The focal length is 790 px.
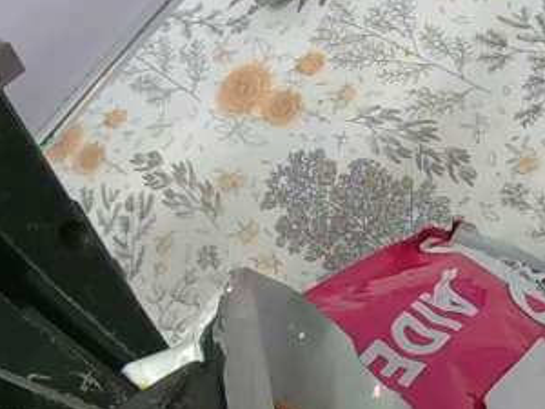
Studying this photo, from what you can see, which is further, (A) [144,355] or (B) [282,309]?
(A) [144,355]

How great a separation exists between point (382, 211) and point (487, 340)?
23.8cm

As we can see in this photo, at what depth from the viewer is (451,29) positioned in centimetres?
54.0

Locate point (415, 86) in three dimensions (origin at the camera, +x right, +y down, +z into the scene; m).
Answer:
(0.098, -0.080, 0.535)

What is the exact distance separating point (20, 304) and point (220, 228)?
36.4cm

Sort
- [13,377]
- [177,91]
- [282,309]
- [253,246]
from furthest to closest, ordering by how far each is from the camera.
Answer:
[177,91], [253,246], [13,377], [282,309]

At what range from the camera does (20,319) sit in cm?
19.5

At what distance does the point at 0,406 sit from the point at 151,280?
372 mm

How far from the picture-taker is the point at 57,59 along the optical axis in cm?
75.3

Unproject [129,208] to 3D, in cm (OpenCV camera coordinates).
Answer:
(-10.4, 0.4, 61.5)

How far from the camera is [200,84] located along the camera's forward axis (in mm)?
632

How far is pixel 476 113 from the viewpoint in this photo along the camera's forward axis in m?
0.502

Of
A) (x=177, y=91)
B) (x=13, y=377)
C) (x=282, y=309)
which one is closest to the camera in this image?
(x=282, y=309)

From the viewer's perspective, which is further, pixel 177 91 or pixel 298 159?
pixel 177 91

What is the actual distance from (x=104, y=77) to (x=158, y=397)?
24.13 inches

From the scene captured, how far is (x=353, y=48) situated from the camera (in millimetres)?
574

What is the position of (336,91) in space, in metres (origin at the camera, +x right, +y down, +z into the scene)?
(0.047, -0.079, 0.566)

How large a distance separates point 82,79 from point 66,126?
52mm

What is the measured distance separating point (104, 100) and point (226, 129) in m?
0.132

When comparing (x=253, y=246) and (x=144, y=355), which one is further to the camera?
(x=253, y=246)

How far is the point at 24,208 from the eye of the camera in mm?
198

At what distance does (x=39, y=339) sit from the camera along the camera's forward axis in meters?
0.196

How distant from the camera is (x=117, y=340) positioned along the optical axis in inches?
8.09
